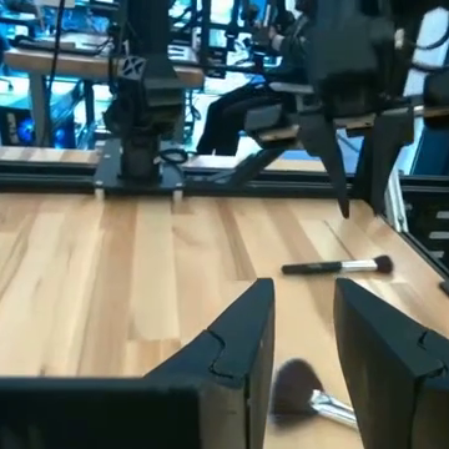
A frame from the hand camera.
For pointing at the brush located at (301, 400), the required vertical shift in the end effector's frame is down.
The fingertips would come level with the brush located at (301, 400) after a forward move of 14.0 centimetres.
